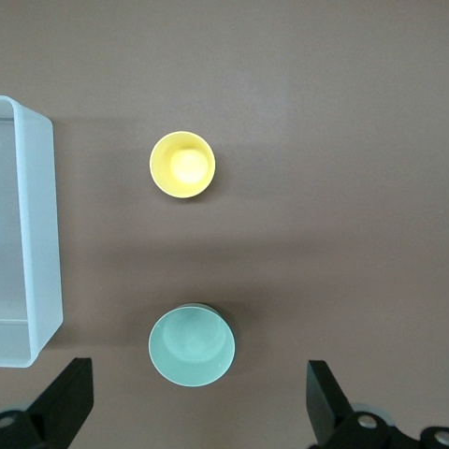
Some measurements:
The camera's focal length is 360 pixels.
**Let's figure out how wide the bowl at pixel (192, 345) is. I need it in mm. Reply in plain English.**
Somewhere near 121 millimetres.

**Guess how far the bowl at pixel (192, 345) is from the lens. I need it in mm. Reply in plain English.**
It's roughly 553 millimetres from the lens.

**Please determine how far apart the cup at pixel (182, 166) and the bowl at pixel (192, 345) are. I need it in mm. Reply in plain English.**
It comes to 270 millimetres.

